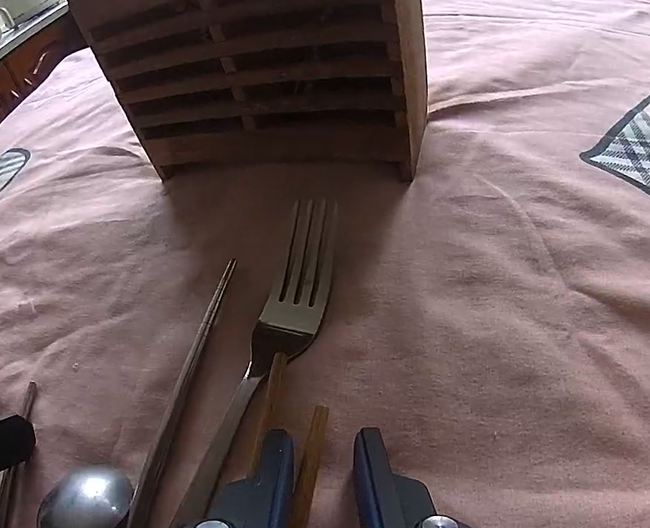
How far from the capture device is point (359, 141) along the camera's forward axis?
0.194 meters

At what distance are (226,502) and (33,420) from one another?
0.374ft

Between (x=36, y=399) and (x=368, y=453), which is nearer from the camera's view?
(x=368, y=453)

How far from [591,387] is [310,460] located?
85mm

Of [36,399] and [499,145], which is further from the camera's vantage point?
[499,145]

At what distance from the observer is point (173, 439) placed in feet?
0.429

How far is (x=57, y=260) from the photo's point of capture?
20.8cm

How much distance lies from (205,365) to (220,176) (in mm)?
109

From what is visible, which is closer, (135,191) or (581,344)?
(581,344)

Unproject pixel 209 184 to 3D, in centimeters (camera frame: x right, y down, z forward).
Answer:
(-5.7, -4.0, 22.1)

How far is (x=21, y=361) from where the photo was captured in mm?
167

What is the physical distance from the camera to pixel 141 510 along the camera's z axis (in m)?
0.114

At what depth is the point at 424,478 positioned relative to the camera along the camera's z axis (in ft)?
0.356

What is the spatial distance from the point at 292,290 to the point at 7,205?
24.5cm

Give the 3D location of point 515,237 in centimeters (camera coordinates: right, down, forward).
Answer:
(7.1, -1.2, 16.2)

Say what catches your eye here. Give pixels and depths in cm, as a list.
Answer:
- silver metal fork (302, 277): 16.6 cm
- long thin dark metal chopstick (184, 388): 14.1 cm

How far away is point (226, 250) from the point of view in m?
0.186

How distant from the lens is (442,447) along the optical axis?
0.373ft
